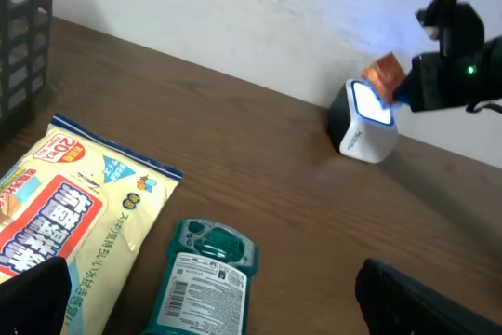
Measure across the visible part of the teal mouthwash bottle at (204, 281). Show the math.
True size ≈ 6.4 cm
Endpoints: (165, 275), (249, 289)
Apparent size = √((249 - 165)² + (289 - 275)²) = 85 px
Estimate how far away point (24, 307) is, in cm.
7.8
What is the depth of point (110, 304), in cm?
19.5
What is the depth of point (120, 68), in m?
0.48
